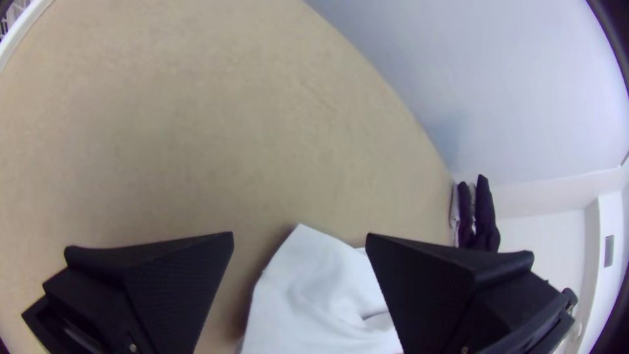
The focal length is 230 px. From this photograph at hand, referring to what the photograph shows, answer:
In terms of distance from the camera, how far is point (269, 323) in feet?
0.51

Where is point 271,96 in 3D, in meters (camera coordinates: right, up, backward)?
(-0.023, 0.073, -0.184)

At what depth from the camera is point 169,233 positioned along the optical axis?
0.395 ft

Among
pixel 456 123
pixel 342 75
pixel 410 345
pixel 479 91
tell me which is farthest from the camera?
pixel 456 123

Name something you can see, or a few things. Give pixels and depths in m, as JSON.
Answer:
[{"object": "table", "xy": [196, 118], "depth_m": 0.140}]

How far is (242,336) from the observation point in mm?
139

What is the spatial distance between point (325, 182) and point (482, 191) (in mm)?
600

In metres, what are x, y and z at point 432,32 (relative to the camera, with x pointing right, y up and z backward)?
(0.269, 0.298, -0.320)

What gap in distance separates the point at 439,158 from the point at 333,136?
47.1 centimetres

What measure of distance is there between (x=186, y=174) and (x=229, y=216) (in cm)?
4.1

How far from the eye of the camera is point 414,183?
373 mm

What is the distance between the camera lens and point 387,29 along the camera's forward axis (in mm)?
352

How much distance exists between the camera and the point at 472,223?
50.4cm

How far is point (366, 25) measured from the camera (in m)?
0.36

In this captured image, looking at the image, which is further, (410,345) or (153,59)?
(153,59)

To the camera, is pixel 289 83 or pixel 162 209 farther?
pixel 289 83

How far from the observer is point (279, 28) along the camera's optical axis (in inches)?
7.85

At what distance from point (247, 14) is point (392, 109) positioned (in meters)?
0.28
